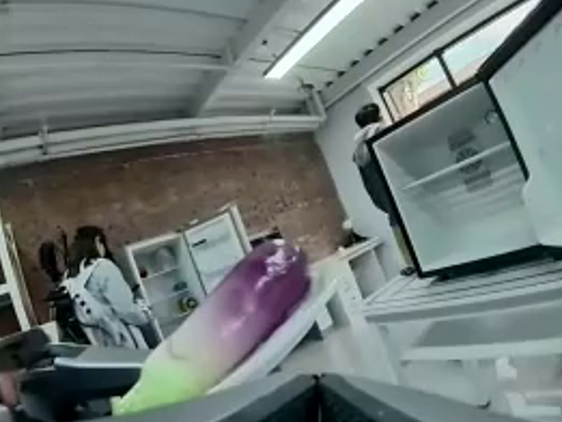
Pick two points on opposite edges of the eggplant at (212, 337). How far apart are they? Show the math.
Actual size ≈ 4.0 cm
Endpoints: (189, 314), (240, 365)
Apparent size = √((240 − 189)² + (365 − 314)²) = 72 px
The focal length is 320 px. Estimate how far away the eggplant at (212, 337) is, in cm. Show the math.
Depth = focal length × actual size ÷ apparent size = 320 × 4.0 ÷ 72 = 17.8 cm
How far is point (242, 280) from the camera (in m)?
0.194
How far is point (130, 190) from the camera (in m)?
2.830
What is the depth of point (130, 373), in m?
0.176
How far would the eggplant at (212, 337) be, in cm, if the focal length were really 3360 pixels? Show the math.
Depth = focal length × actual size ÷ apparent size = 3360 × 4.0 ÷ 72 = 186.7 cm
